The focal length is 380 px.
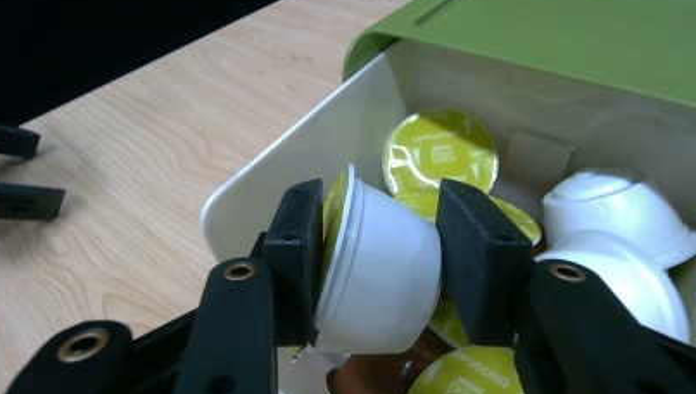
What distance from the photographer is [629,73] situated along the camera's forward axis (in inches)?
4.56

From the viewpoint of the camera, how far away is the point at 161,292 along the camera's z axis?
0.726 ft

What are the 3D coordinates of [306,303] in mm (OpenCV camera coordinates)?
(-8, 21, 75)

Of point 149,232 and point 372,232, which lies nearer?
point 372,232

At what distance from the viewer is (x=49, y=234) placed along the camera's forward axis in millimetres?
259

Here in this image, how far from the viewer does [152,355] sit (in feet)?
0.206

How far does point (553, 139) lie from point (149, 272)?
0.236 m

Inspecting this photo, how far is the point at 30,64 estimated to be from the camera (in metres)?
0.517

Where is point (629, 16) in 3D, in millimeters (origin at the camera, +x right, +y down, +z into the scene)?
(110, -71, 147)

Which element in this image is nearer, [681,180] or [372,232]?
[372,232]

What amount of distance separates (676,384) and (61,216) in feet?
1.102

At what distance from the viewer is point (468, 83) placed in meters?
0.171

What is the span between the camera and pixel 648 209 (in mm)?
134

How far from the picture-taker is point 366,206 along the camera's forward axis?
8.8 centimetres

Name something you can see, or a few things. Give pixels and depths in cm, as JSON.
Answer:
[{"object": "green cover", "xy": [582, 31], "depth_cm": 13.8}, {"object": "white tray", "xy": [261, 184], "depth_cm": 12.9}, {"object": "lime lid", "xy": [439, 151], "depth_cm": 18.1}, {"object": "brown pod", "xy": [372, 381], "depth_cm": 13.1}]

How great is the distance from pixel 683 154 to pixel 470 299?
118mm

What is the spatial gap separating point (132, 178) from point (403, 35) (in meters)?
0.249

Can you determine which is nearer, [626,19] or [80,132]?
[626,19]
